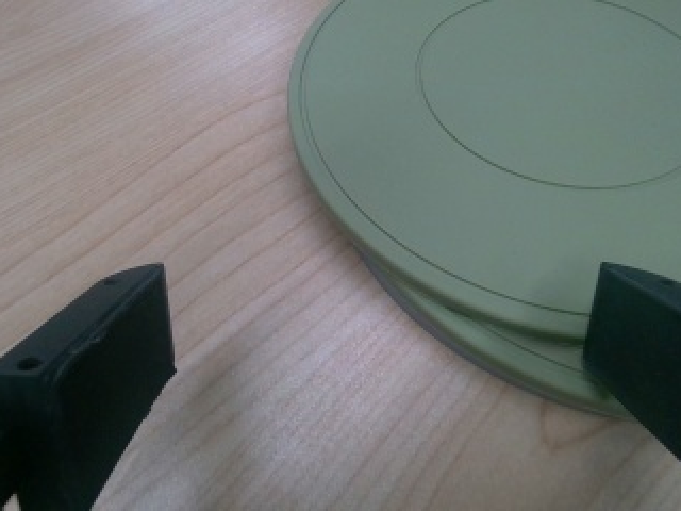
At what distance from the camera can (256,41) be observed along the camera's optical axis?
0.564 ft

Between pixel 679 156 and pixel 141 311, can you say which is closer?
pixel 141 311

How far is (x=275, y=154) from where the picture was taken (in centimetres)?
14.4

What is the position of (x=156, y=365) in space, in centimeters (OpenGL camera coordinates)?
(-3.3, -1.9, -8.1)

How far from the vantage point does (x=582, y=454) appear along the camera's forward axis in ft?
0.328

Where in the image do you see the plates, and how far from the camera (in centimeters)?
(558,137), 10.8 centimeters

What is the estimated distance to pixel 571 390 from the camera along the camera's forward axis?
3.80 inches

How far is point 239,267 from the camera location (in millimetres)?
124

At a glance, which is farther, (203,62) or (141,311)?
(203,62)

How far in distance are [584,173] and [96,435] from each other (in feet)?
0.348

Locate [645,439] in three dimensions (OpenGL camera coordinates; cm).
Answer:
(6.6, -4.0, -10.1)

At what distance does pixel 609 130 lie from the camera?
0.109 meters

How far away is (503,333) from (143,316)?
0.075 m

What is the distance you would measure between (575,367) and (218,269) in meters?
0.088

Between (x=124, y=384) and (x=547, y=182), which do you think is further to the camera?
(x=547, y=182)

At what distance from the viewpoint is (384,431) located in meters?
0.103

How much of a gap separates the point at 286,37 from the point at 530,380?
0.145 m

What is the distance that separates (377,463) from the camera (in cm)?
10.0
